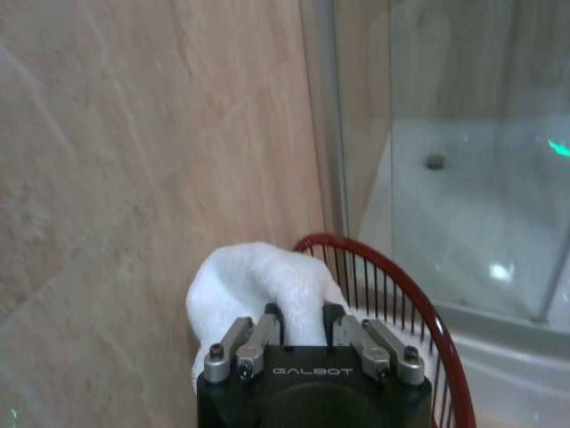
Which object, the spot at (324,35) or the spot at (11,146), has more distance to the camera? the spot at (324,35)
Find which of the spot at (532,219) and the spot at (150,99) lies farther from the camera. the spot at (532,219)
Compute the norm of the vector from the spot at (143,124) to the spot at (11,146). 7.5 centimeters
